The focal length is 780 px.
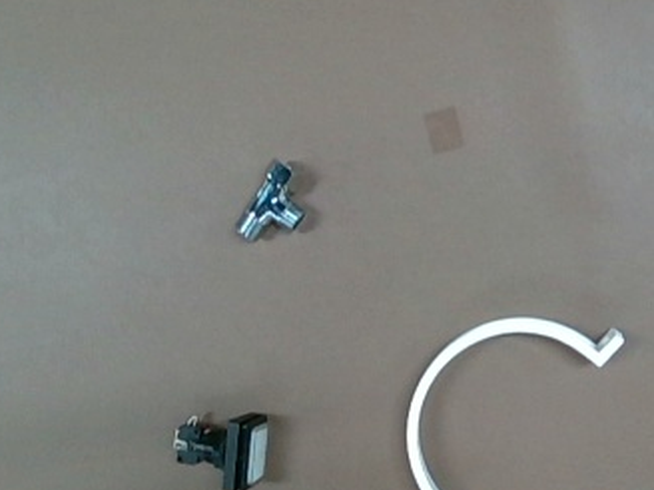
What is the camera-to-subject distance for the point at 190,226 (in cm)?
58.4

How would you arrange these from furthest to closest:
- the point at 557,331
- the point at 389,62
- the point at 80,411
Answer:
the point at 80,411 > the point at 389,62 > the point at 557,331

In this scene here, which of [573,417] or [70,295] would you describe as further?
[70,295]

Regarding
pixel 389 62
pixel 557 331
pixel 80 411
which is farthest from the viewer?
pixel 80 411

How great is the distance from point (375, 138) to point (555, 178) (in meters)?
0.132

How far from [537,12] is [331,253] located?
0.227 meters

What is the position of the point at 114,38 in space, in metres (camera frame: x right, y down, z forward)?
(-0.150, -0.148, 0.594)

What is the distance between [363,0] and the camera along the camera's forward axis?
562 millimetres

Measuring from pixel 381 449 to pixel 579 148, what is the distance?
0.852 feet

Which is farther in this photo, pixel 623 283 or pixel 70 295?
pixel 70 295

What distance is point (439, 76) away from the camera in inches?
21.73

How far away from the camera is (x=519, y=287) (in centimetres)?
54.1

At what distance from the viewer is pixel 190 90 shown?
1.915 feet

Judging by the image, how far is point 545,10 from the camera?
539 mm

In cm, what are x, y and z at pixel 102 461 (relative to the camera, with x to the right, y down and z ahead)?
(-16.2, 15.9, 59.5)

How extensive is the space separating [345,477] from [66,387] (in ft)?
0.705

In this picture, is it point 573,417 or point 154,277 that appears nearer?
point 573,417

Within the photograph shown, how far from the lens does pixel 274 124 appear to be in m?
0.573

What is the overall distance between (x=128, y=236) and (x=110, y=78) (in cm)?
11.4

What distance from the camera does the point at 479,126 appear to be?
1.794 ft

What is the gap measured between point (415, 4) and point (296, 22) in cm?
8.7

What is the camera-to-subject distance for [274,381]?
1.877 feet

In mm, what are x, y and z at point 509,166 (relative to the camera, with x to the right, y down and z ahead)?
(130, -57, 543)
